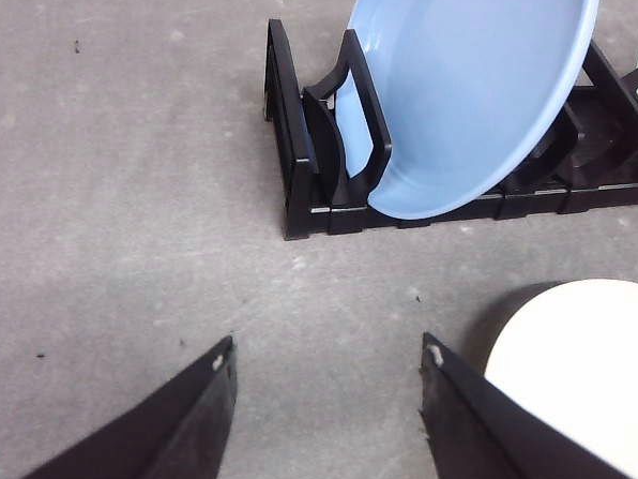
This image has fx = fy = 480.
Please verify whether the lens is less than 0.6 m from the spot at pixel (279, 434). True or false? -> True.
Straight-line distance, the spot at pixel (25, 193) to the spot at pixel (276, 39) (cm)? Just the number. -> 18.8
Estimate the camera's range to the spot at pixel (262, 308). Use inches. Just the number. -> 11.7
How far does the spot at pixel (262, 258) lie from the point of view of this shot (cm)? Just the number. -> 31.5
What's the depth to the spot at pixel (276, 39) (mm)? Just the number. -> 309
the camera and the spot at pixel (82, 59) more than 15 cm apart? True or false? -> True.
